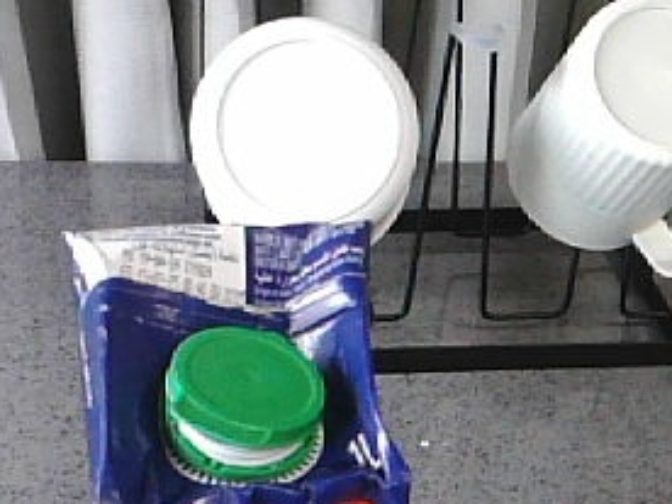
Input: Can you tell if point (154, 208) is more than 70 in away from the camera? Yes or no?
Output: No.
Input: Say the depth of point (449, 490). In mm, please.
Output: 480 mm.
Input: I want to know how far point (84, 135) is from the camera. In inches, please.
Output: 28.5 in.
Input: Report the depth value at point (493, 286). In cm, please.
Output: 60.5 cm.
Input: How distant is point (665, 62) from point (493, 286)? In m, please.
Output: 0.173 m.
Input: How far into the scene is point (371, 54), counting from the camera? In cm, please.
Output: 45.0 cm.
